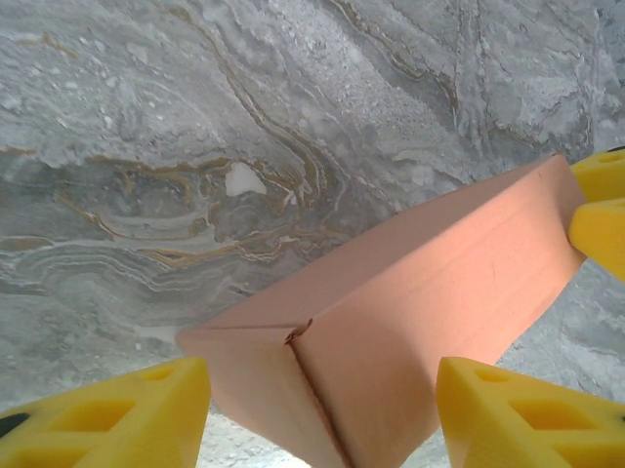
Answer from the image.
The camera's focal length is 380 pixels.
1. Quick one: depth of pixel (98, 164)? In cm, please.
16.0 cm
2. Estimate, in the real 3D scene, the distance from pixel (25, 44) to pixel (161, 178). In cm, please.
7.3 cm
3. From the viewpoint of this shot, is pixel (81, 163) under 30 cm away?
yes
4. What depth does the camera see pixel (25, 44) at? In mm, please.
154 mm
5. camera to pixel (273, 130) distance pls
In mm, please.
209 mm
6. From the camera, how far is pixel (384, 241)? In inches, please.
6.2 in
